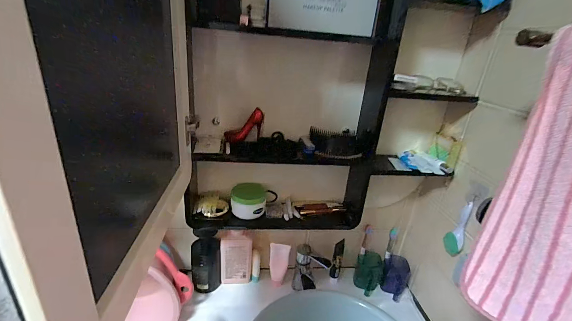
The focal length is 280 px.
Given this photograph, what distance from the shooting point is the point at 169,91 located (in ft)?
1.674

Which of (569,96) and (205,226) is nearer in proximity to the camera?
(569,96)

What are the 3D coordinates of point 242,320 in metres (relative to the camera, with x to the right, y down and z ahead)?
(-0.129, 0.477, 0.843)

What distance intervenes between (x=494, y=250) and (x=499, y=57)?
1.466 ft

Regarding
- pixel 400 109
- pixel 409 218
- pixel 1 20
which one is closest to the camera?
pixel 1 20

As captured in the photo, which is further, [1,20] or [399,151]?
[399,151]

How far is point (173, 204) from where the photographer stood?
1.652ft

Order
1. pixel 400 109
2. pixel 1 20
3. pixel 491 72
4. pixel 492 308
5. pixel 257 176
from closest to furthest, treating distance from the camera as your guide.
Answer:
pixel 1 20 < pixel 492 308 < pixel 491 72 < pixel 400 109 < pixel 257 176

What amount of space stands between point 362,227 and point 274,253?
30.7 cm

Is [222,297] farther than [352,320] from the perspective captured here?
Yes

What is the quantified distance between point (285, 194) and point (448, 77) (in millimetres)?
619

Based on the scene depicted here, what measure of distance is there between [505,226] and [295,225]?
472mm

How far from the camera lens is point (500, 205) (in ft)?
1.311

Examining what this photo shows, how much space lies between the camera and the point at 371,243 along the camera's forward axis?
939 millimetres

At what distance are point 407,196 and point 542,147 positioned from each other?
54.9 cm

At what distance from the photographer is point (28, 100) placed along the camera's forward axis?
171 millimetres

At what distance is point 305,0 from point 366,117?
32.6 centimetres

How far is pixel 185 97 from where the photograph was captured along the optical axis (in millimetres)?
551

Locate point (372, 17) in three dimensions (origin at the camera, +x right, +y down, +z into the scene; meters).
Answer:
(0.193, -0.321, 0.637)

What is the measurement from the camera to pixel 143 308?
782 millimetres

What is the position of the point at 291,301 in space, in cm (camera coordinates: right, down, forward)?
(1.3, 33.9, 67.8)

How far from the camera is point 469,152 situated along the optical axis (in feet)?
2.276

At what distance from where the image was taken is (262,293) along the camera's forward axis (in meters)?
0.884
